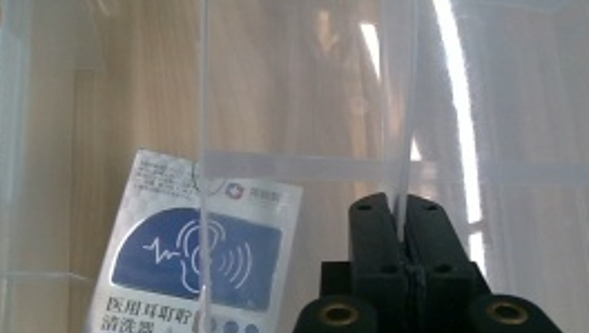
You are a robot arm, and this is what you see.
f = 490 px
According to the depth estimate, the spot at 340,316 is 72 millimeters from the camera.
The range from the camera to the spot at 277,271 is 249 millimeters.
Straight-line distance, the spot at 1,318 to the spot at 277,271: 118 millimeters.
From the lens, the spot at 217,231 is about 249 millimeters away.
